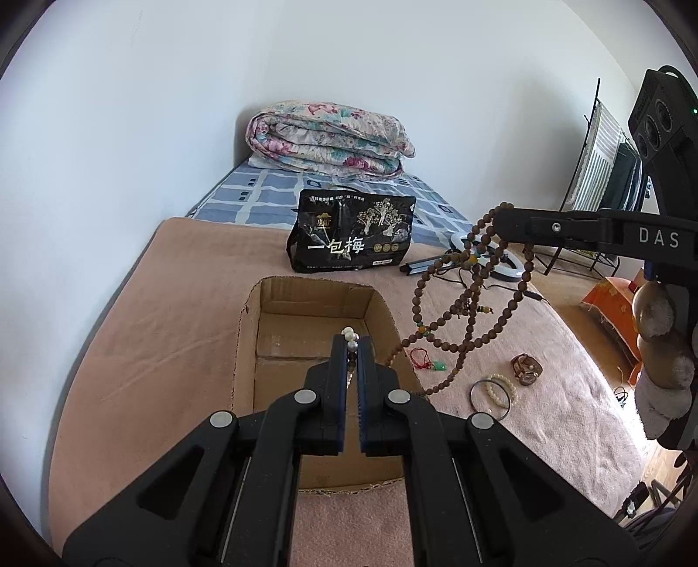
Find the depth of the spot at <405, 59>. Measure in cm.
119.1

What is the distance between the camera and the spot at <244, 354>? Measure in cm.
25.6

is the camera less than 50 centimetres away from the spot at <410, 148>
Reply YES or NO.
NO

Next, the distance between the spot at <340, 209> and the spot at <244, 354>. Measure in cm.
29.2

